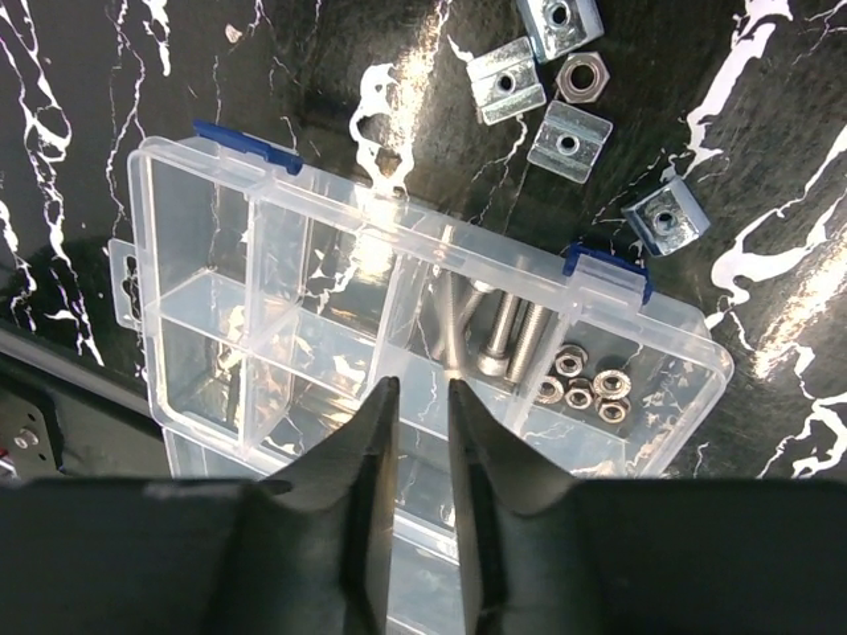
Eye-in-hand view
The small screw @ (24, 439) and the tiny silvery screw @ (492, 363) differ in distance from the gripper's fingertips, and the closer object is the tiny silvery screw.
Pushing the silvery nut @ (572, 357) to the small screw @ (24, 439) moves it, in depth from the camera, farther
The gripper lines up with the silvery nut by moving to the right.
